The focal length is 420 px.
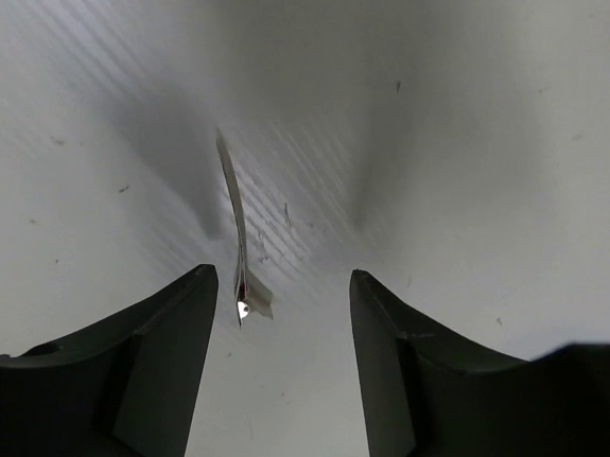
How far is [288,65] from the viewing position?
11.4 cm

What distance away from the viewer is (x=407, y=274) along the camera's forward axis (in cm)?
17.6

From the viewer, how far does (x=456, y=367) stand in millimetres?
61

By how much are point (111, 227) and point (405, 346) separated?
11.4 cm

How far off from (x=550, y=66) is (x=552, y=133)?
2.4 centimetres

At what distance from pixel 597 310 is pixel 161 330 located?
0.209m

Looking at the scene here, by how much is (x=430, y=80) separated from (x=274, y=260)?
8.6 cm

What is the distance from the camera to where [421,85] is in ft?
0.396

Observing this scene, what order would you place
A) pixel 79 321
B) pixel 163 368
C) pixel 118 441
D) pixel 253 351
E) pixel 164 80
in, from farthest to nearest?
pixel 253 351, pixel 79 321, pixel 164 80, pixel 163 368, pixel 118 441

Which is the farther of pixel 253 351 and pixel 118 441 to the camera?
pixel 253 351

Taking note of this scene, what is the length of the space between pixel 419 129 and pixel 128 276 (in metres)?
0.122

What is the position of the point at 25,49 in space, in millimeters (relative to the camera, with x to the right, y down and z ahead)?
(-72, -47, 106)

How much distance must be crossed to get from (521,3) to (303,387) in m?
0.204

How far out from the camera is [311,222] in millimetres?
152

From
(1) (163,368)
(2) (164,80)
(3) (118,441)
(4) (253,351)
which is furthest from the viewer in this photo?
(4) (253,351)

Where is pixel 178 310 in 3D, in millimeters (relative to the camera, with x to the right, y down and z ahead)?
(-32, 21, 104)

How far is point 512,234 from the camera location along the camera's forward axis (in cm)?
16.5

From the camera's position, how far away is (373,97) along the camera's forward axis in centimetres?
12.2

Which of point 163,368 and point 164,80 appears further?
point 164,80

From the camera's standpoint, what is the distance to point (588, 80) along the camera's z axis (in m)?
0.124

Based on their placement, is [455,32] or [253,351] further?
[253,351]

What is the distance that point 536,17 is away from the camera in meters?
0.110

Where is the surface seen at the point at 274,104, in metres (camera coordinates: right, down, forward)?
(-0.009, -0.036, 0.121)
